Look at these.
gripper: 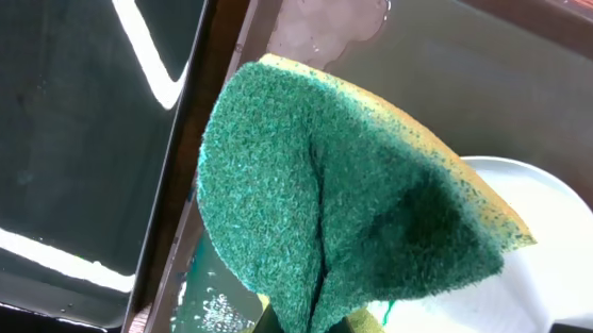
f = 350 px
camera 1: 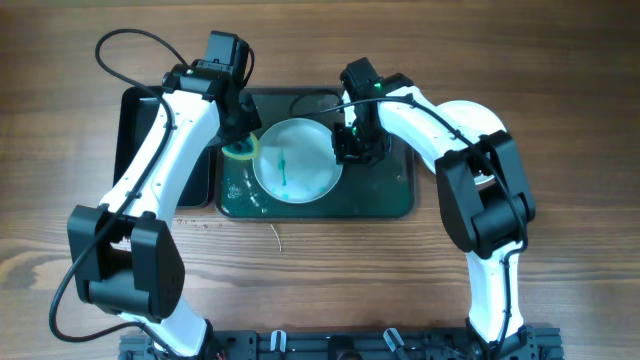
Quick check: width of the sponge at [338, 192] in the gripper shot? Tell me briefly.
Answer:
6.4cm
